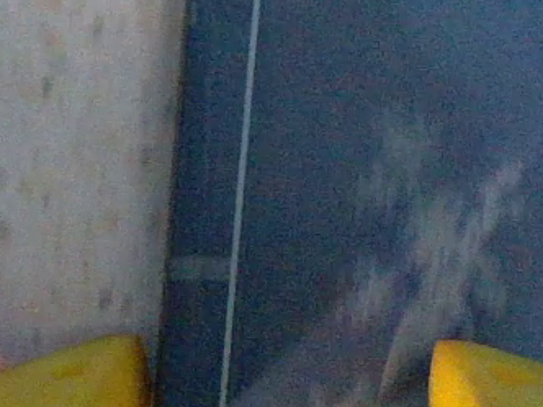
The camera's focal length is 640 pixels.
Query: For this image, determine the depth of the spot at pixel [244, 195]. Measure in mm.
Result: 88 mm.
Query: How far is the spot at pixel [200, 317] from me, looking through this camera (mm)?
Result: 90 mm.
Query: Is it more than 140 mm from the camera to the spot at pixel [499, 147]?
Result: No.
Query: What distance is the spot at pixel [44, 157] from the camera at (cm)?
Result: 8.7 cm.
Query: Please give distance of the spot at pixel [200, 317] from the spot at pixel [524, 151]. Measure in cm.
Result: 5.4 cm.
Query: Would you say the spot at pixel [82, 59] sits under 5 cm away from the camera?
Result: No.
